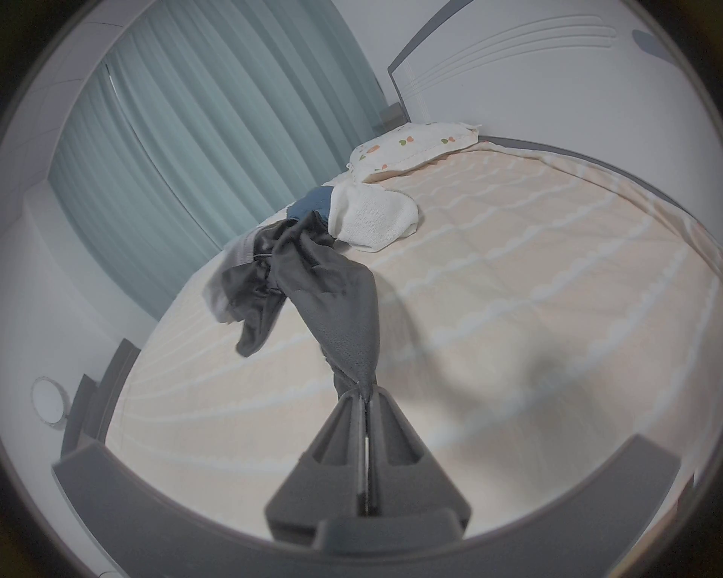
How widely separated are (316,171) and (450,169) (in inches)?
44.84

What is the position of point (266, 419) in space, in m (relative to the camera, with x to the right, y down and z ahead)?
(-0.107, 0.147, 0.183)

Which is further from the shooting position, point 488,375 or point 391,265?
point 391,265

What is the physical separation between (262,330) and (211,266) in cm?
104.2

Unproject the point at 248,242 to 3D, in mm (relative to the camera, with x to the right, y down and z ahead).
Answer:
(-224, -94, 352)

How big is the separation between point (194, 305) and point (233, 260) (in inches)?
20.11

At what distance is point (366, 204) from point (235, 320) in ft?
1.136

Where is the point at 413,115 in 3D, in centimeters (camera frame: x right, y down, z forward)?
(27.4, -90.3, 78.2)

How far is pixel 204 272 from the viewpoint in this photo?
39.74 inches

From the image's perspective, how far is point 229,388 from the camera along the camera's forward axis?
241 mm

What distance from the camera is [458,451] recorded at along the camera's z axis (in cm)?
9.9

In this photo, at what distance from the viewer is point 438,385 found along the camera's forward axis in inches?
5.45

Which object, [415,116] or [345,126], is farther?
[345,126]

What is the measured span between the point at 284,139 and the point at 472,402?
62.33 inches

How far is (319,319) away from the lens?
143mm

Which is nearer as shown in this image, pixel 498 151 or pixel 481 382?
pixel 481 382

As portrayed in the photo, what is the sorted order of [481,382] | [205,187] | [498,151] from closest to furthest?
1. [481,382]
2. [498,151]
3. [205,187]

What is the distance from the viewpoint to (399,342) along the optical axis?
0.180 metres

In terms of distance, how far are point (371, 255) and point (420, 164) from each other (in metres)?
0.406

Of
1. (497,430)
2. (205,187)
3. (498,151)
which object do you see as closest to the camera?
(497,430)

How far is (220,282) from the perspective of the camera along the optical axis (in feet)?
1.105

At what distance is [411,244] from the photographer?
0.277 meters

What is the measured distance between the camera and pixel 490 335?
0.472 ft
